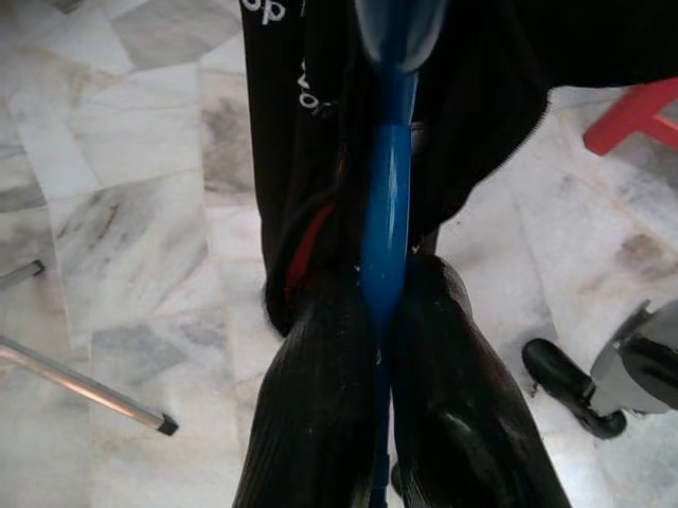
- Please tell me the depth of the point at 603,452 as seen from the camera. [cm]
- 70.8 centimeters
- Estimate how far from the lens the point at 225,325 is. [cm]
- 82.2 centimeters
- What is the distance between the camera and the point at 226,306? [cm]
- 83.5 centimeters
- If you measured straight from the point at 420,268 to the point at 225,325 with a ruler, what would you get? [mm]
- 788 millimeters
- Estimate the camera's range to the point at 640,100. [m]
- 0.762 meters
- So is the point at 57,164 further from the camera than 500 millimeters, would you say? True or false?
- True
